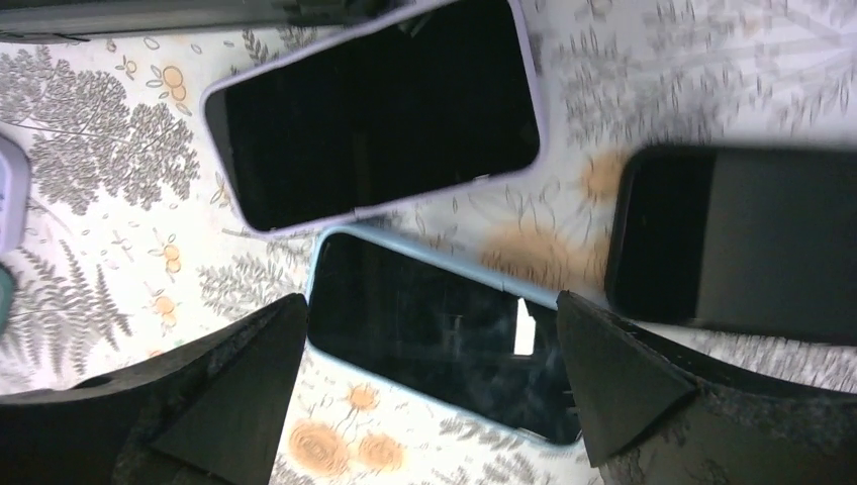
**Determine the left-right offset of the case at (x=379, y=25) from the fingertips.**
left 2.0 centimeters

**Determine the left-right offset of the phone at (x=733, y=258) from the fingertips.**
right 11.8 centimeters

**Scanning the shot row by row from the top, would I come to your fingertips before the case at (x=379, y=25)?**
nope

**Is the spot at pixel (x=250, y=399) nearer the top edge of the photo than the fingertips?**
nope

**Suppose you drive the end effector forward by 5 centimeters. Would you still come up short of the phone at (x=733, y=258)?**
nope

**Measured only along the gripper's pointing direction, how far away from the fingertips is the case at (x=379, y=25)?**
approx. 9.6 centimeters

